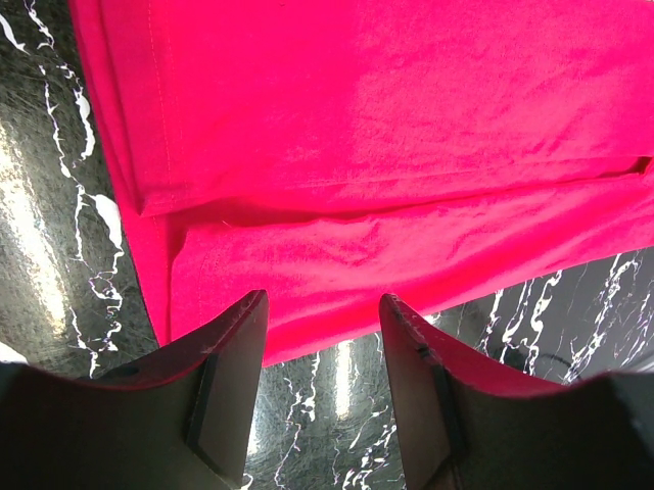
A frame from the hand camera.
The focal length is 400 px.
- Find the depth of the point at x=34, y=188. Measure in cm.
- Somewhere near 15.9 cm.
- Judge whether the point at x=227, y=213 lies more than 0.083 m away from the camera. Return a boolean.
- true
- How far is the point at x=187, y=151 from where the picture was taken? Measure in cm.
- Somewhere near 17.4 cm.
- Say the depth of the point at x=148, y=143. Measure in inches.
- Depth: 6.5 in.
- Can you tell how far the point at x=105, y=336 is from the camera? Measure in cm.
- 20.0 cm.
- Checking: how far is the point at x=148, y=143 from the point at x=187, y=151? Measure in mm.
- Around 16 mm.
